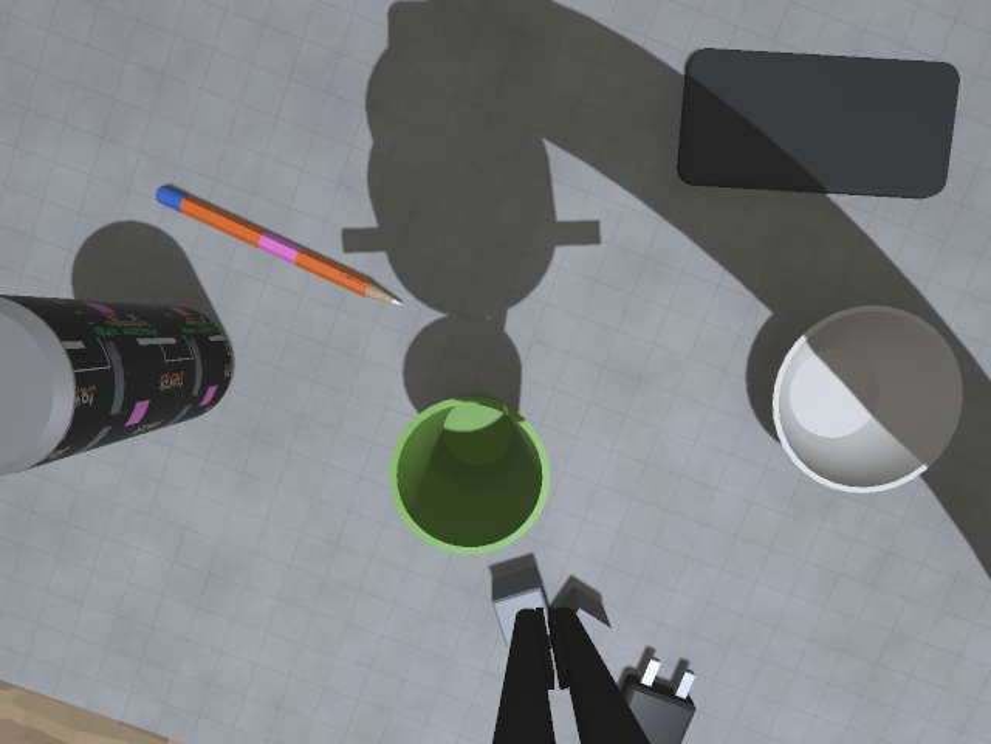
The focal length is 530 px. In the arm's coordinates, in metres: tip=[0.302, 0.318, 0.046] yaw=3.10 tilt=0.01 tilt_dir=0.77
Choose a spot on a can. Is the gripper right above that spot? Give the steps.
Can: pixel (101, 374)
Spot straight below the gripper: (521, 466)
Offset right in the picture ≈ -0.161 m
Offset up in the picture ≈ 0.056 m
Picture right, in the arm's axes = (cos(yaw), sin(yaw)) = (cos(3.10), sin(3.10)) = (-0.999, 0.042)
Picture up, in the arm's axes = (-sin(yaw), cos(yaw)) = (-0.042, -0.999)
Move = offset right × picture right + offset up × picture up = -0.161 × (-0.999, 0.042) + 0.056 × (-0.042, -0.999) = (0.158, -0.063) m
New position = tip + move = (0.302, 0.318) + (0.158, -0.063) = (0.460, 0.255) m
Length of the move = √(0.158² + (-0.063)²) = 0.170 m
Lined up (within 0.02 m)? 0.170 ≥ 0.02, so no
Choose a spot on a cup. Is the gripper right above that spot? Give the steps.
Cup: pixel (469, 475)
Spot straight below the gripper: (521, 466)
Offset right in the picture ≈ -0.028 m
Offset up in the picture ≈ -0.012 m
Picture right, in the arm's axes = (cos(yaw), sin(yaw)) = (cos(3.10), sin(3.10)) = (-0.999, 0.042)
Picture up, in the arm's axes = (-sin(yaw), cos(yaw)) = (-0.042, -0.999)
Move = offset right × picture right + offset up × picture up = -0.028 × (-0.999, 0.042) + (-0.012) × (-0.042, -0.999) = (0.028, 0.011) m
New position = tip + move = (0.302, 0.318) + (0.028, 0.011) = (0.330, 0.329) m
Length of the move = √(0.028² + 0.011²) = 0.030 m
Lined up (within 0.02 m)? 0.030 ≥ 0.02, so no
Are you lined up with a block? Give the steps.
Block: pixel (517, 597)
Spot straight below the gripper: (521, 466)
Offset right in the picture ≈ -0.004 m
Offset up in the picture ≈ -0.078 m
Picture right, in the arm's axes = (cos(yaw), sin(yaw)) = (cos(3.10), sin(3.10)) = (-0.999, 0.042)
Picture up, in the arm's axes = (-sin(yaw), cos(yaw)) = (-0.042, -0.999)
Move = offset right × picture right + offset up × picture up = -0.004 × (-0.999, 0.042) + (-0.078) × (-0.042, -0.999) = (0.007, 0.078) m
New position = tip + move = (0.302, 0.318) + (0.007, 0.078) = (0.309, 0.396) m
Length of the move = √(0.007² + 0.078²) = 0.078 m
Lined up (within 0.02 m)? 0.078 ≥ 0.02, so no
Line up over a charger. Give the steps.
Charger: pixel (660, 704)
Spot straight below the gripper: (521, 466)
Offset right in the picture ≈ 0.077 m
Offset up in the picture ≈ -0.153 m
Picture right, in the arm's axes = (cos(yaw), sin(yaw)) = (cos(3.10), sin(3.10)) = (-0.999, 0.042)
Picture up, in the arm's axes = (-sin(yaw), cos(yaw)) = (-0.042, -0.999)
Move = offset right × picture right + offset up × picture up = 0.077 × (-0.999, 0.042) + (-0.153) × (-0.042, -0.999) = (-0.070, 0.156) m
New position = tip + move = (0.302, 0.318) + (-0.070, 0.156) = (0.232, 0.474) m
Length of the move = √((-0.070)² + 0.156²) = 0.171 m
Already lined up (within 0.02 m)? 0.171 ≥ 0.02, so no
